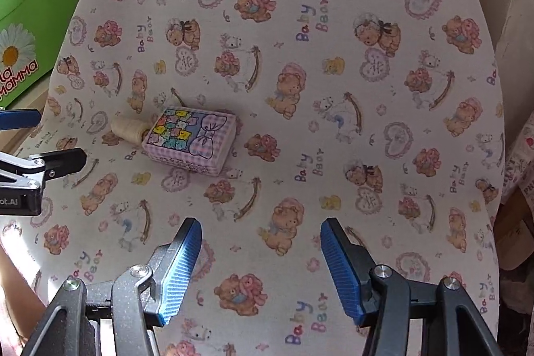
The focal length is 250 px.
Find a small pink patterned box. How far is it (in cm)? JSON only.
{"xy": [195, 140], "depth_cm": 20.0}
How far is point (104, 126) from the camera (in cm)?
25.3
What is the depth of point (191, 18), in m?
0.188
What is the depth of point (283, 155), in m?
0.228
